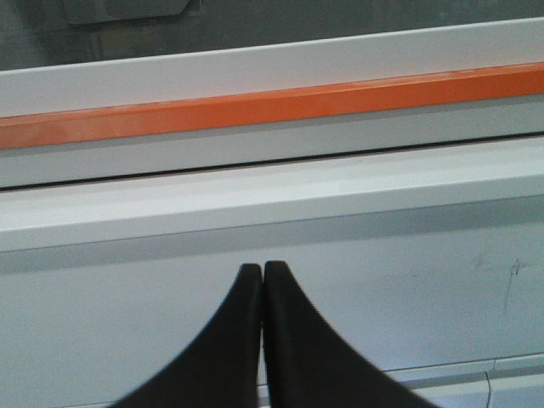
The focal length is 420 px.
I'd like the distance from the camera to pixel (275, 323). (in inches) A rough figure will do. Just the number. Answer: 3
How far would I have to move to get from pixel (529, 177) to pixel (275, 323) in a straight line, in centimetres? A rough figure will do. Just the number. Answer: 33
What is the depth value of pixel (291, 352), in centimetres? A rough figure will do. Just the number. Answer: 7
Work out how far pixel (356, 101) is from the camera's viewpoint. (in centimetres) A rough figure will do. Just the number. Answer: 34
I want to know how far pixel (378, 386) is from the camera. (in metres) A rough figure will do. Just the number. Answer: 0.06
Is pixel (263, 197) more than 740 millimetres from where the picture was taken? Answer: nope
